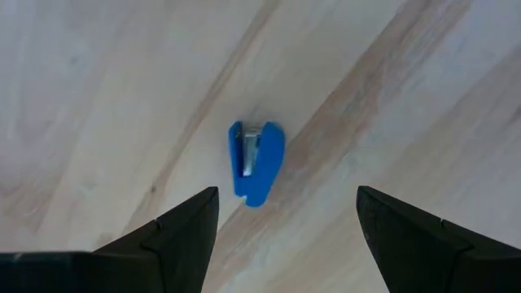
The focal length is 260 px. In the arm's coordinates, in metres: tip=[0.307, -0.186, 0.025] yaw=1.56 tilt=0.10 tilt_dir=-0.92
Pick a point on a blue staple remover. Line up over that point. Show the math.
Blue staple remover: at (256, 161)
Where the gripper would land: (286, 158)
Error right in the image ≈ -0.015 m
Error up in the image ≈ 0.003 m
Image right, in the arm's axes = (cos(yaw), sin(yaw)) = (cos(1.56), sin(1.56)) = (0.011, 1.000)
Image up, in the arm's axes = (-sin(yaw), cos(yaw)) = (-1.000, 0.011)
Move = error right × image right + error up × image up = -0.015 × (0.011, 1.000) + 0.003 × (-1.000, 0.011) = (-0.003, -0.015) m
Goal = tip + move = (0.307, -0.186) + (-0.003, -0.015) = (0.304, -0.201) m
Distance to move = √((-0.003)² + (-0.015)²) = 0.015 m
Lined up before moving (within 0.02 m)? 0.015 < 0.02, so yes
